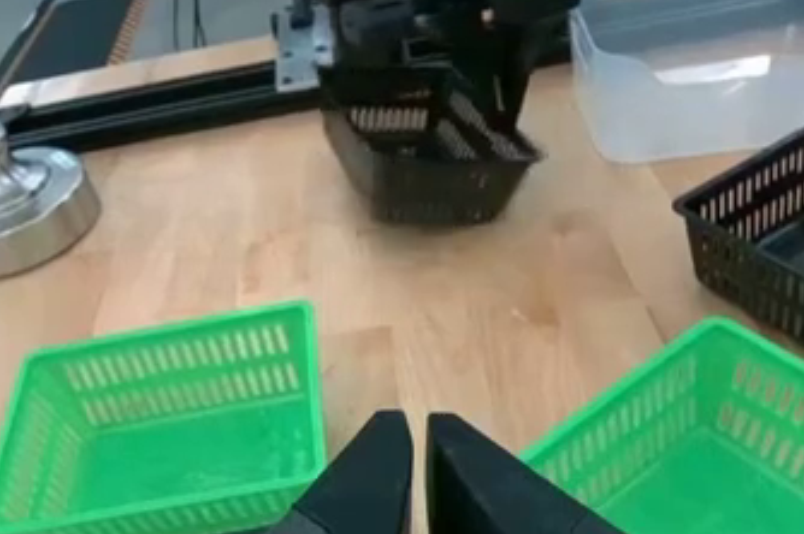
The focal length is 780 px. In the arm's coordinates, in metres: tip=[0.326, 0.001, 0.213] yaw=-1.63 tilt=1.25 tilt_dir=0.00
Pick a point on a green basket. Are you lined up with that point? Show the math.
Green basket: pixel (740, 460)
Spot straight below the gripper: below the picture
Error right in the picture ≈ 0.130 m
Error up in the picture ≈ 0.155 m
Picture right, in the arm's axes = (cos(yaw), sin(yaw)) = (cos(-1.63), sin(-1.63)) = (-0.059, -0.998)
Picture up, in the arm's axes = (-sin(yaw), cos(yaw)) = (0.998, -0.059)
Move = error right * picture right + error up * picture up = 0.130 * (-0.059, -0.998) + 0.155 * (0.998, -0.059) = (0.147, -0.139) m
Target = tip + move = (0.326, 0.001) + (0.147, -0.139) = (0.473, -0.138) m
Length of the move = sqrt(0.147^2 + (-0.139)^2) = 0.202 m
Lined up (within 0.02 m)? 0.202 >= 0.02, so no
